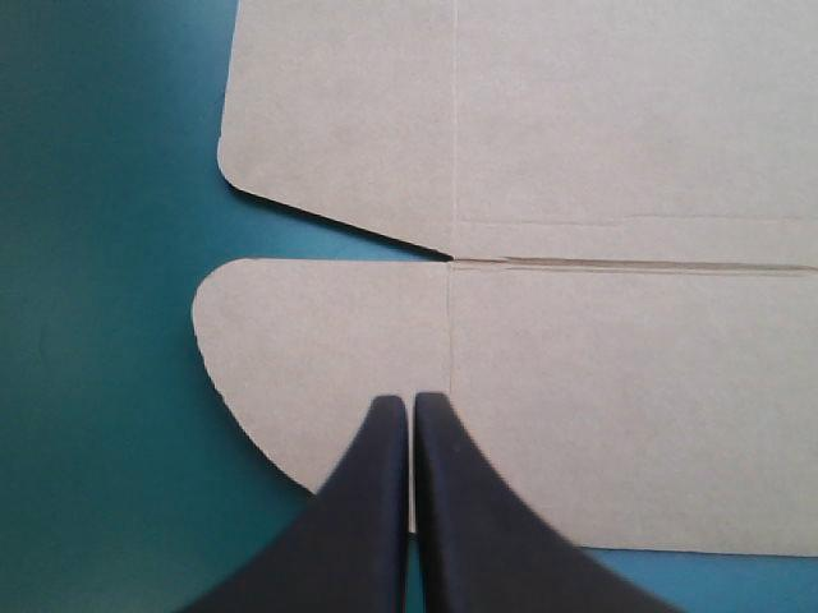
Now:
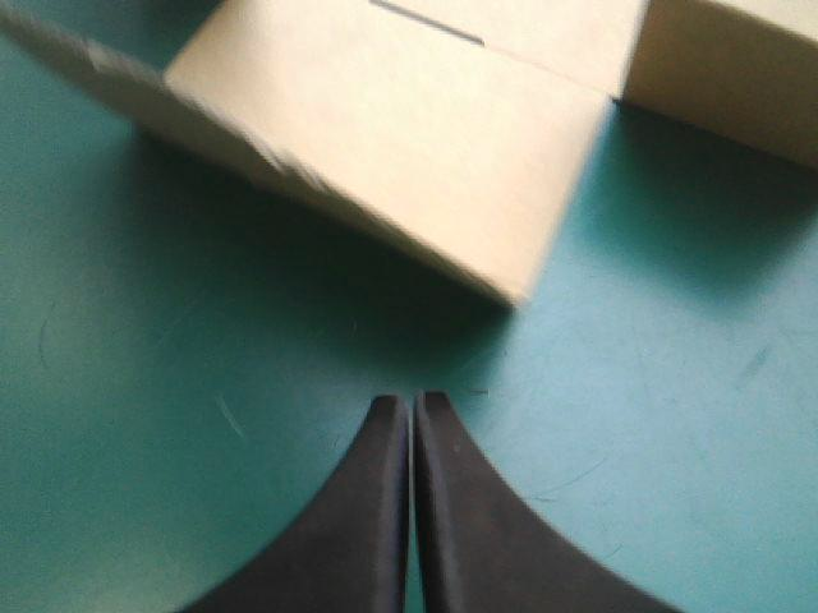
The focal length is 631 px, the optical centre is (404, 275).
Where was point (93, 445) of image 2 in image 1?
[92, 445]
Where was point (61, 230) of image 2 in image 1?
[61, 231]
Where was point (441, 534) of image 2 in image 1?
on the gripper
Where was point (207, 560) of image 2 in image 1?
[206, 559]
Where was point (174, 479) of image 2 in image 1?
[172, 479]
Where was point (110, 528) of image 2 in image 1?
[109, 527]
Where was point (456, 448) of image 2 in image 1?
on the gripper
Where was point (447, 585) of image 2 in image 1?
on the gripper
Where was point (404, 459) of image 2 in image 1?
on the gripper
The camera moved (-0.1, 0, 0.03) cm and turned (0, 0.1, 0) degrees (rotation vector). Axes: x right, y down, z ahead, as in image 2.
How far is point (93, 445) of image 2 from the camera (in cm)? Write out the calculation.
Same point in image 1: (92, 445)
Lens distortion: small
Without the rotation = (92, 445) rotated by (0, -0.1, 0) degrees = (91, 445)
Parallax in x = 91 - 93 = -2 px, too small to triangulate
Depth ≈ 22.1 cm
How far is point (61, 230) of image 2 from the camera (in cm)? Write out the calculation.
Same point in image 1: (61, 231)
Lens distortion: small
Without the rotation = (61, 231) rotated by (0, -0.1, 0) degrees = (60, 231)
Parallax in x = 60 - 61 = -1 px, too small to triangulate
Depth ≈ 25.6 cm
